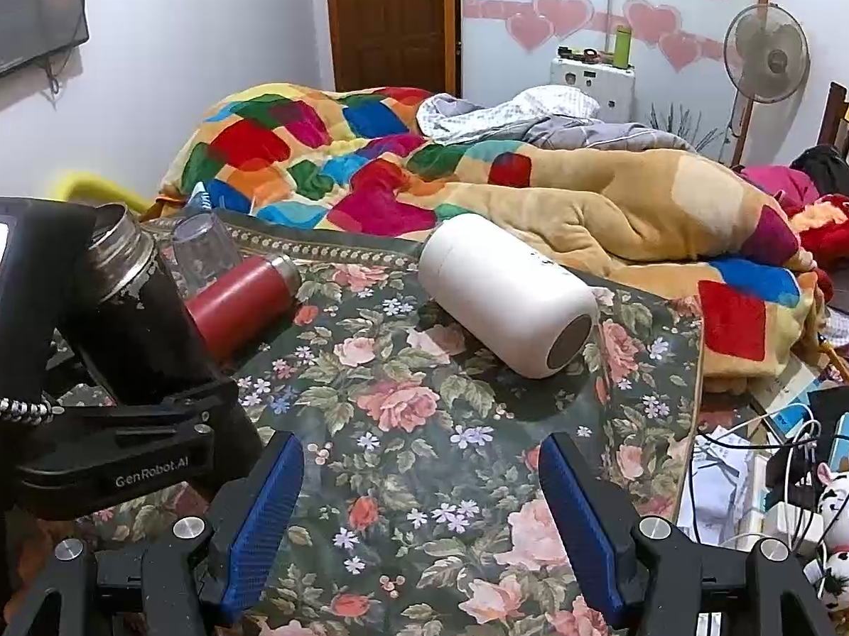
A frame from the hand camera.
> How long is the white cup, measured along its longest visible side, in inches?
Approx. 5.8 inches.
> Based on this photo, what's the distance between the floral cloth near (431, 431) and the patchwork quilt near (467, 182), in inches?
Approx. 23.4 inches.
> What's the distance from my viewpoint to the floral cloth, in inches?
Approx. 12.1 inches.
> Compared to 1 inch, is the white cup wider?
Yes.
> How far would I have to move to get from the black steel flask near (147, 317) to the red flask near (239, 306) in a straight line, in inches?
Approx. 7.6 inches.
